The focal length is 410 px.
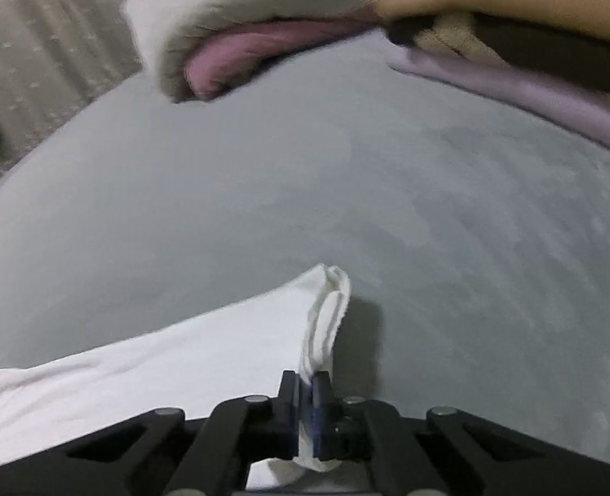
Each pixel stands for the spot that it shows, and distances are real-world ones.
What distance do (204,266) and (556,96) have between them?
27.0 centimetres

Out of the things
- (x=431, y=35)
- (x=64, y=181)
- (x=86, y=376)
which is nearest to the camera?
(x=86, y=376)

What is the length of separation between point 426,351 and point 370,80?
1.052 feet

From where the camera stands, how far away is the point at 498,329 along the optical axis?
0.157 metres

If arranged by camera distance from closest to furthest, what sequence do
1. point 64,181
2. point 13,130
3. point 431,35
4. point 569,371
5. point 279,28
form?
point 569,371, point 431,35, point 279,28, point 64,181, point 13,130

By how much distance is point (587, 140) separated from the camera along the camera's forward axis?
217 mm

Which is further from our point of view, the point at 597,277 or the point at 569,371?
the point at 597,277

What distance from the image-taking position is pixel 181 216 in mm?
351

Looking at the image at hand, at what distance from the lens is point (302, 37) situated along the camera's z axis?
0.549m

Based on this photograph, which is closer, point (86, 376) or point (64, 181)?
point (86, 376)

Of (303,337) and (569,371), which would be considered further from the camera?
(303,337)

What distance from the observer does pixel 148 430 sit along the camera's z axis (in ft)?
0.250

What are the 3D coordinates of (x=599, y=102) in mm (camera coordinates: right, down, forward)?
(177, -93, 191)

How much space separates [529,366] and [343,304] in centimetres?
8.7

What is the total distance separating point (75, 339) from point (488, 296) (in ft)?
0.985

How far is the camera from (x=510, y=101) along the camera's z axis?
0.273 metres

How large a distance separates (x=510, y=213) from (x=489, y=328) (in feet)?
0.240

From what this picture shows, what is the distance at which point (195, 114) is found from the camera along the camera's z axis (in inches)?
22.35

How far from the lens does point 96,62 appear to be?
2116 mm

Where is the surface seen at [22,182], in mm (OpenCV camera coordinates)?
(-845, -215, 1011)

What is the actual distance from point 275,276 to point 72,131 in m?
1.219

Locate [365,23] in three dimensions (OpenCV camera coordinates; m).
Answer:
(0.087, -0.336, 0.542)

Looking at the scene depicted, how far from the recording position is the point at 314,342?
173 mm
